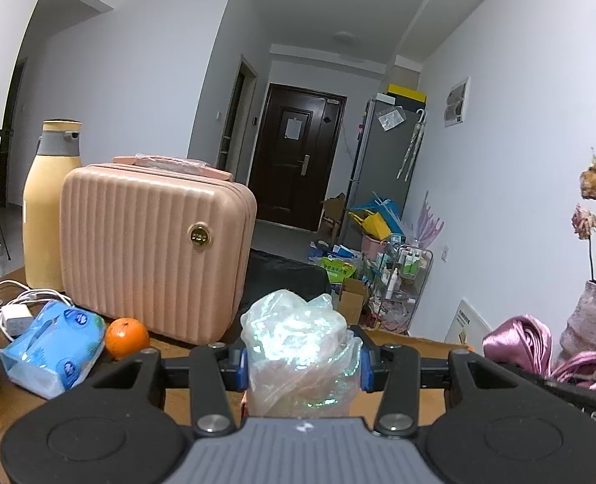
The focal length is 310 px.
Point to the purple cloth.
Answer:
(525, 344)

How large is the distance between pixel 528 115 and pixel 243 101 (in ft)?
11.422

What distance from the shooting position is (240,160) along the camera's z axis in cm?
421.8

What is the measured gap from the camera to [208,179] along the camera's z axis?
1.365ft

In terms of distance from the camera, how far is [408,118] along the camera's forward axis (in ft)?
8.793

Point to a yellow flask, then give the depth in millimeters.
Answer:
(51, 206), 401 millimeters

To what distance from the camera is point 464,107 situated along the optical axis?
1.738 metres

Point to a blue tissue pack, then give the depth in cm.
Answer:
[51, 348], 25.5 cm

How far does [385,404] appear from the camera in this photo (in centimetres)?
6.5

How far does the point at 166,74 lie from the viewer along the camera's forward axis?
7.574ft

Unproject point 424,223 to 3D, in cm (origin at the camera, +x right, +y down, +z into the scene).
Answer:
(94.6, -14.6, 220.9)

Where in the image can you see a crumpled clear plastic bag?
(299, 352)

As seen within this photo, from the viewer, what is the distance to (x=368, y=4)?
2293mm

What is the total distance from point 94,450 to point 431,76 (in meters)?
3.350

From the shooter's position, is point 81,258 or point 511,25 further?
point 511,25

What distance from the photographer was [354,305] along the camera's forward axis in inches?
82.64

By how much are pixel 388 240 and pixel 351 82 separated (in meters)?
3.060

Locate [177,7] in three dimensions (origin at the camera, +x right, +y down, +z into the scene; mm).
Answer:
(-1132, -2194, 2139)

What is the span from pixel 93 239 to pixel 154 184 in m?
0.134

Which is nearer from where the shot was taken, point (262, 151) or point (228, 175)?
point (228, 175)

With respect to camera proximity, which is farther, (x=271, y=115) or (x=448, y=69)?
(x=271, y=115)

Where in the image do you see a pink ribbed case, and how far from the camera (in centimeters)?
[149,252], 38.5 centimeters
